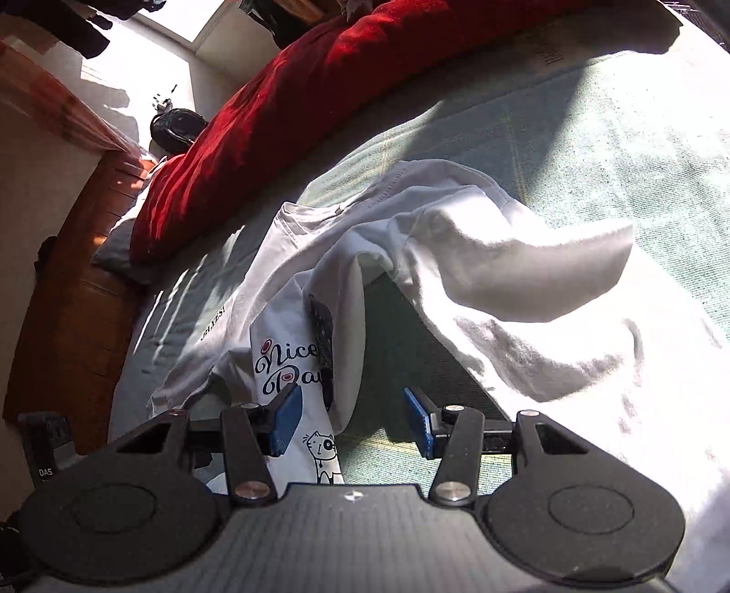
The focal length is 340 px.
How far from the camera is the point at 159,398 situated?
2.131 feet

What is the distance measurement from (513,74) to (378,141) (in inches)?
7.82

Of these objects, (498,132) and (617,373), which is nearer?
(617,373)

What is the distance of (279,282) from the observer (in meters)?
0.413

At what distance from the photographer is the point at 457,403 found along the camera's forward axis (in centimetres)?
21.3

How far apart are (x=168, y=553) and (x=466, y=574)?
0.045 m

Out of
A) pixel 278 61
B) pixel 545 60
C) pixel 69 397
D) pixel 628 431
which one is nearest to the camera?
pixel 628 431

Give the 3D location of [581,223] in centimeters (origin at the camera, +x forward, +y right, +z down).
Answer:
(19.2, 15.6, -6.3)

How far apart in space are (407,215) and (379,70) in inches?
14.12

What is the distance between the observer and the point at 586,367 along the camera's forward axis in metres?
0.161

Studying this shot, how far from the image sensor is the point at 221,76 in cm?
196.5

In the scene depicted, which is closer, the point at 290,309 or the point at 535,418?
the point at 535,418

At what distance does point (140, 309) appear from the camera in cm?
130.4

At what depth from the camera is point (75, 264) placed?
45.88 inches

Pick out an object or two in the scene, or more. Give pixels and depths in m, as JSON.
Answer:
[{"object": "black bag", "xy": [176, 128], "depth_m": 1.546}, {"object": "red pillow", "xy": [274, 114], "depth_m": 0.529}, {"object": "wooden cabinet", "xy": [69, 283], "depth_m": 1.135}, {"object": "T-shirt", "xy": [502, 283], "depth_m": 0.182}]

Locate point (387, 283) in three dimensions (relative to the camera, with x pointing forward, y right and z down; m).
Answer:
(0.295, 0.027, -0.027)

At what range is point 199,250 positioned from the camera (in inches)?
34.02

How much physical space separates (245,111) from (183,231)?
42.6cm
